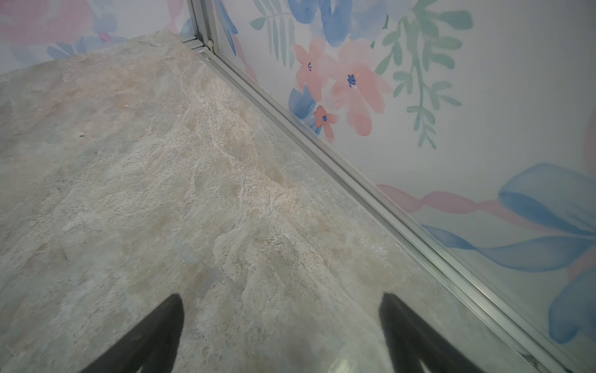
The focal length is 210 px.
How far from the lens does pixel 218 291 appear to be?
0.171 metres

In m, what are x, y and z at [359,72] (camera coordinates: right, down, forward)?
(0.086, -0.117, 0.229)

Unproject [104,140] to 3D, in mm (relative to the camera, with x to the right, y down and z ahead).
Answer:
(-205, -50, 242)

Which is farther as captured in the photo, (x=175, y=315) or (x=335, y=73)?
(x=335, y=73)

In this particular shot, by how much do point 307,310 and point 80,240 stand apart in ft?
0.671

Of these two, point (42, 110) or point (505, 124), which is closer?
point (505, 124)

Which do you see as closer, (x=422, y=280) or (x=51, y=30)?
(x=422, y=280)

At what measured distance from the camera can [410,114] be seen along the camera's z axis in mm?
208

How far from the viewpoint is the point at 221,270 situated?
0.589 ft

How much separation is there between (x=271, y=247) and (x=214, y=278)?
5.4 centimetres

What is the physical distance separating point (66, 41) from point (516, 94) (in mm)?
539

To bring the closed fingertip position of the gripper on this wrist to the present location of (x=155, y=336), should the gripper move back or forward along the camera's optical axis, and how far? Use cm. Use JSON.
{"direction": "back", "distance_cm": 2.1}

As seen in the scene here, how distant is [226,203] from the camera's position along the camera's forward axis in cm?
21.2

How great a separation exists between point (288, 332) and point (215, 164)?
16.9 cm

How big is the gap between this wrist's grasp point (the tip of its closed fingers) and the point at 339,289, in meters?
0.102

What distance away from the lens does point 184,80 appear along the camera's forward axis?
30.8cm

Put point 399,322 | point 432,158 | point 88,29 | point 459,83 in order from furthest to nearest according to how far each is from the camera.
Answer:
point 88,29
point 432,158
point 459,83
point 399,322

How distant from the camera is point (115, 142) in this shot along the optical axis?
0.242 m

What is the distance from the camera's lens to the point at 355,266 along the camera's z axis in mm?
189

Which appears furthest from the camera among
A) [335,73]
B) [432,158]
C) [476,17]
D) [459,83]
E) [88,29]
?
[88,29]

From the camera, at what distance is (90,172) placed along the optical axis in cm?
21.9

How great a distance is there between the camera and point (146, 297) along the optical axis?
6.52 inches

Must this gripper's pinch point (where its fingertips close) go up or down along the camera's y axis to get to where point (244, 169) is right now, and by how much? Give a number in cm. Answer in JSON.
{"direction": "up", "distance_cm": 6.9}

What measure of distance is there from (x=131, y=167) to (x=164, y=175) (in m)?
0.038

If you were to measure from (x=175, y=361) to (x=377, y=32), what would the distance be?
0.303 m

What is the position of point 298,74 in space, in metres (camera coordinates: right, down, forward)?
(0.024, -0.153, 0.303)

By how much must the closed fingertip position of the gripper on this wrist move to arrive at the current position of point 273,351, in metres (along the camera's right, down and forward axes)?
(-0.005, 0.063, 0.059)
